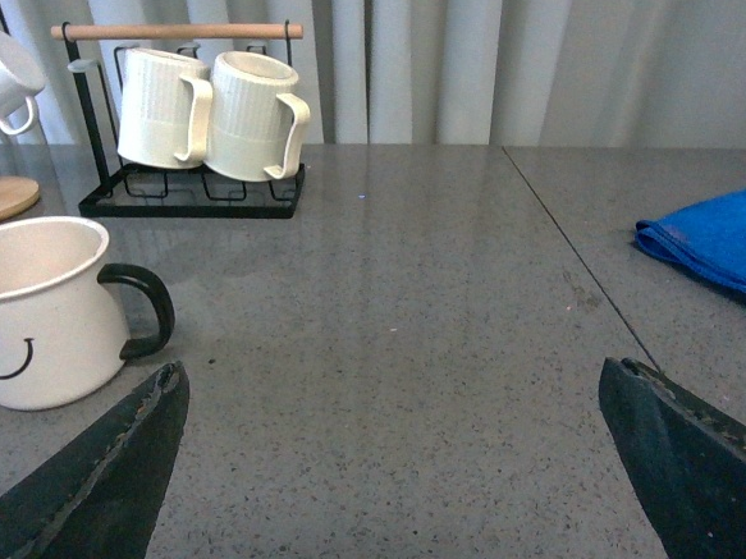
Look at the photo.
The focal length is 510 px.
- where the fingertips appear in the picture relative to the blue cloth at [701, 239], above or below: Below
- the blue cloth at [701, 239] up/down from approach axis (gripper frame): Down by 12.2 cm
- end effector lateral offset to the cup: Left by 16.1 cm
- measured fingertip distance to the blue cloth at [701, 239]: 42.3 cm
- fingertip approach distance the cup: 12.4 cm
